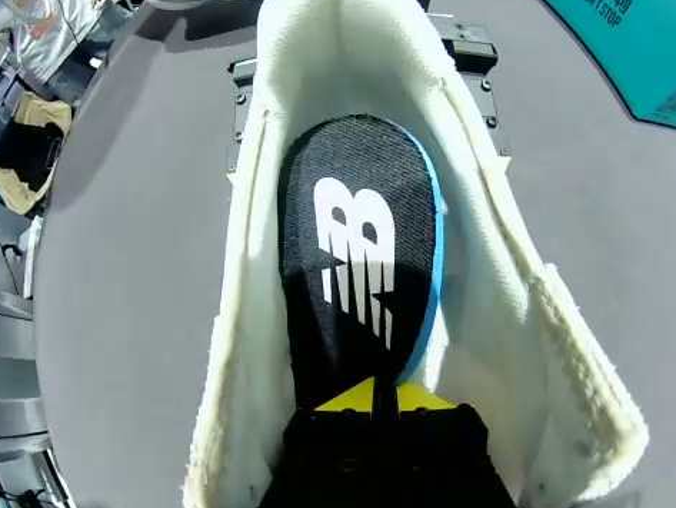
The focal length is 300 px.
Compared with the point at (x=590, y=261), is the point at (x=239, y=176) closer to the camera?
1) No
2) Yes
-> 2) Yes
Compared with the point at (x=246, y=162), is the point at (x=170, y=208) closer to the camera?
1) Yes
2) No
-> 2) No
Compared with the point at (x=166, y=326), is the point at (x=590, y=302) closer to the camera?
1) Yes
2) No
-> 1) Yes
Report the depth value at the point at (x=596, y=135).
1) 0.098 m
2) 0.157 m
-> 2) 0.157 m
